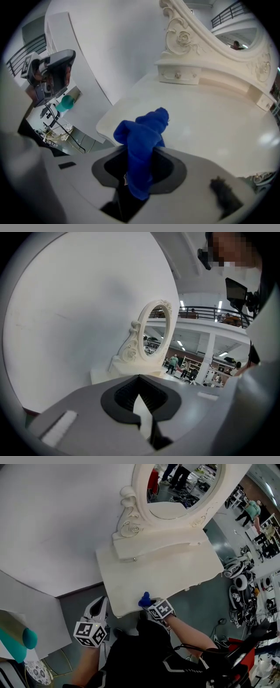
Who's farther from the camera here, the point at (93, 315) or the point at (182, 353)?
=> point at (182, 353)
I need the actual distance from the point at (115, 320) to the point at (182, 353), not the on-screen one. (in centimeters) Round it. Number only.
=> 630
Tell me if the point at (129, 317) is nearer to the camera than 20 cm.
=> No.
